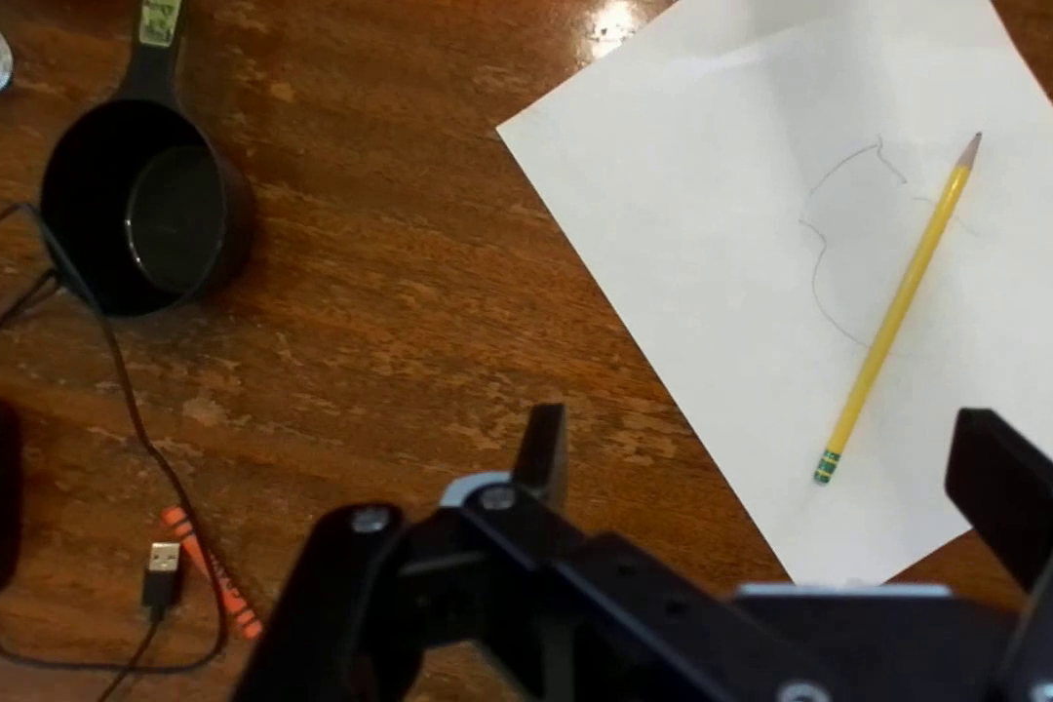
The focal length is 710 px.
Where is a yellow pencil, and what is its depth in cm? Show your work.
Location: (899, 301)
Endpoints: (818, 483), (978, 133)
Apparent size = sqrt((978 - 818)^2 + (483 - 133)^2) = 385 px
Actual size ≈ 17.7 cm
Distance from the camera = focal length * actual size / apparent size = 710 * 17.7 / 385 = 32.6 cm
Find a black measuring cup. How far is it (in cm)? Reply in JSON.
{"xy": [182, 218], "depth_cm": 34.2}
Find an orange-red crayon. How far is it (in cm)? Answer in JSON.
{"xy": [236, 604], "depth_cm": 34.9}
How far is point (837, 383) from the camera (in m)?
0.337
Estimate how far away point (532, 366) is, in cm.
34.1
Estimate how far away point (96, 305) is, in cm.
31.3
